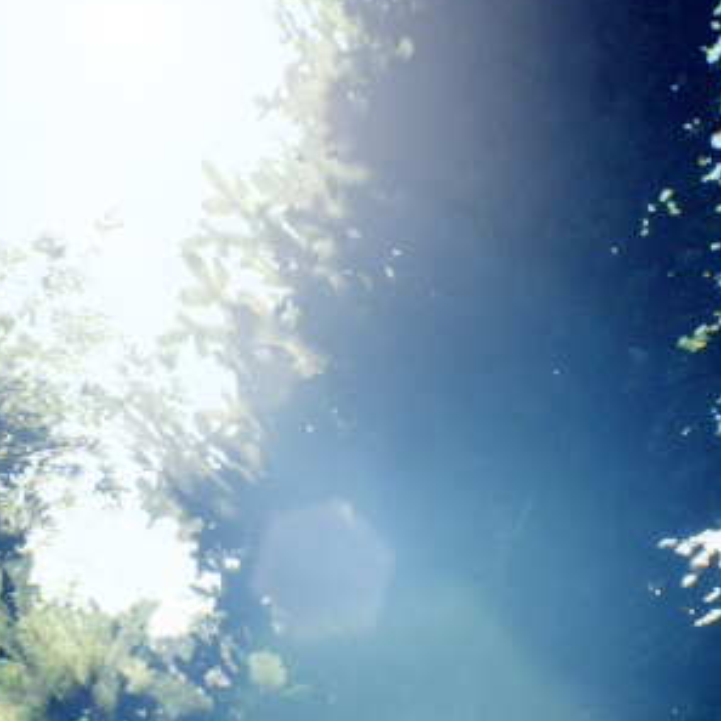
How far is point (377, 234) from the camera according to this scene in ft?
15.7

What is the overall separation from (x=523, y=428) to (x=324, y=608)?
173 cm

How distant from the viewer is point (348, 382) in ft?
17.4

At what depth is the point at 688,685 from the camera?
3217 millimetres

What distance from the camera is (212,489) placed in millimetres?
5235

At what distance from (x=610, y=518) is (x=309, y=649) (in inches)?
86.5

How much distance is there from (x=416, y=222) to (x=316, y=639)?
308cm

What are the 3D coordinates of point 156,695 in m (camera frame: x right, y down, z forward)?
(-0.89, 1.47, 3.18)

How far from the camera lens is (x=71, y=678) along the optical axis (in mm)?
2939

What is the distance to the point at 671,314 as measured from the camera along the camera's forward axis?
4.69 meters

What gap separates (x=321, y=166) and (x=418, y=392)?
175cm

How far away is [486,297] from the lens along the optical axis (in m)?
4.56

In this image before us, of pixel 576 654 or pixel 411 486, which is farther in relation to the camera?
pixel 411 486

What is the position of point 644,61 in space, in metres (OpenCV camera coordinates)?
(2.15, -2.25, 6.61)

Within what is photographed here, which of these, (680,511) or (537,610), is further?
(680,511)

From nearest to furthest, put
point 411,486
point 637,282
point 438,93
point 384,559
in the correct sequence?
point 384,559 < point 637,282 < point 411,486 < point 438,93

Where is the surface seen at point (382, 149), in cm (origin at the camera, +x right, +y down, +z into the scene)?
(15, -175, 692)

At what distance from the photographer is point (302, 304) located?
5013 mm

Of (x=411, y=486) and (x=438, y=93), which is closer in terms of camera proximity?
(x=411, y=486)

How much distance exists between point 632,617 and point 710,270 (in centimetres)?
375

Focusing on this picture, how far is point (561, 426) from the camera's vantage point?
5281 millimetres

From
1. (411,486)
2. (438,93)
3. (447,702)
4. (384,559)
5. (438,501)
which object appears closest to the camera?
(384,559)

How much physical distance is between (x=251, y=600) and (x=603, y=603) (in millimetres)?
2220
